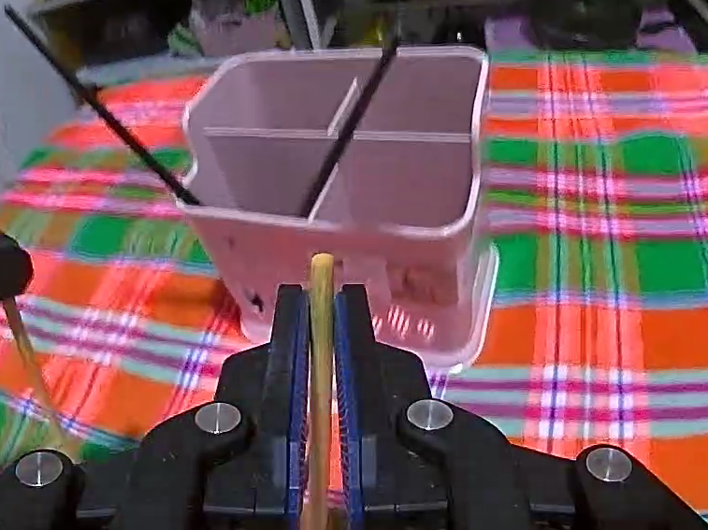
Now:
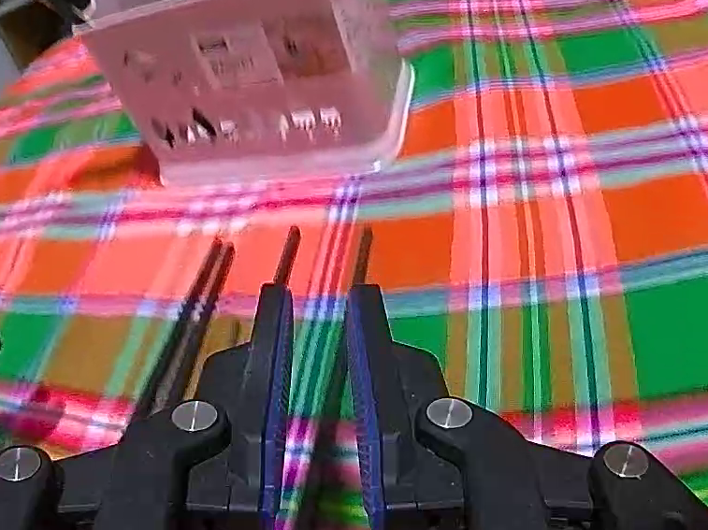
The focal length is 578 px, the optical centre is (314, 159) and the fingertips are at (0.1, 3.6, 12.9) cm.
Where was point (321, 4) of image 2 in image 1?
[452, 254]
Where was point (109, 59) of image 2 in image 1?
[212, 237]
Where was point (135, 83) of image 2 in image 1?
[234, 258]
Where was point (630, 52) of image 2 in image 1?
[698, 278]
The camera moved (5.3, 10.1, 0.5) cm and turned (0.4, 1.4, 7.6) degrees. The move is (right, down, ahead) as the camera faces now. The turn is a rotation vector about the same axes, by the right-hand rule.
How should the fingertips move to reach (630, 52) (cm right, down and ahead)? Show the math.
In image 1: (698, 278)
Lens distortion: too large to triangulate
Depth by eye ≈ 28.4 cm
Right of the camera ≈ 17.7 cm
Down from the camera ≈ -5.9 cm
Offset = (right, down, depth) - fingertips = (17.7, -5.9, 28.4) - (0.1, 3.6, 12.9) = (17.6, -9.5, 15.5) cm
Would the fingertips close on that exact spot? no
